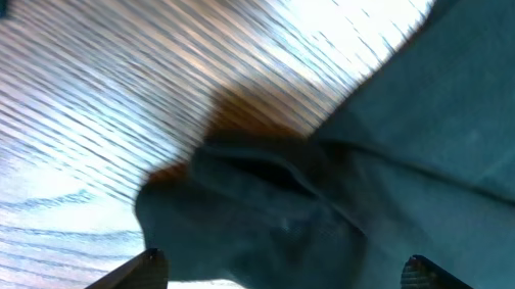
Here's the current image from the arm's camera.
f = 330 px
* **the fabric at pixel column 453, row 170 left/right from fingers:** right by 6.6 cm
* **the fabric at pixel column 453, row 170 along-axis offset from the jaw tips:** 4.2 cm
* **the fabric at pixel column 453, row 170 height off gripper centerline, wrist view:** up by 0.8 cm
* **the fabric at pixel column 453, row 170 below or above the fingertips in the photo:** above
